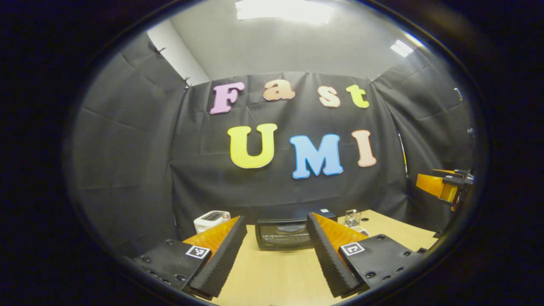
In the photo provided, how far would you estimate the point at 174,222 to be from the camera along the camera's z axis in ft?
2.305

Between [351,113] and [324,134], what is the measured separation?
1.285 feet

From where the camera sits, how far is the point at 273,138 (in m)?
0.956

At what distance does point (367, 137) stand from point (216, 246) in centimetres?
123.7

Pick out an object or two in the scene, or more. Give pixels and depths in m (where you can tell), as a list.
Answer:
- black electric oven [288,233]: 0.482 m
- light wooden table [280,276]

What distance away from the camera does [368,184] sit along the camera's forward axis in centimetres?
86.9

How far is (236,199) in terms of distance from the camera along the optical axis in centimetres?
89.2

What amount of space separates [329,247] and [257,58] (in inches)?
92.04

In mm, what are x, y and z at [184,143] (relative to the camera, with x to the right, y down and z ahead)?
(-714, -113, 939)

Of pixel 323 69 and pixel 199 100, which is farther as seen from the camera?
pixel 323 69

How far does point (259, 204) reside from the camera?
0.889m

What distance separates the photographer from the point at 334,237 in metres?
0.086

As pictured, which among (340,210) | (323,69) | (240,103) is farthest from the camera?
(323,69)

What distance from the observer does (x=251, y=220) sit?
2.861ft

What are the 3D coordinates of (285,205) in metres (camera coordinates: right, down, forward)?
(0.091, 0.380, 0.862)

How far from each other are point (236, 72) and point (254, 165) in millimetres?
1945

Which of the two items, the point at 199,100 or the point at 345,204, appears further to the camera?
the point at 199,100

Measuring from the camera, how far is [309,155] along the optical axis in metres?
0.938
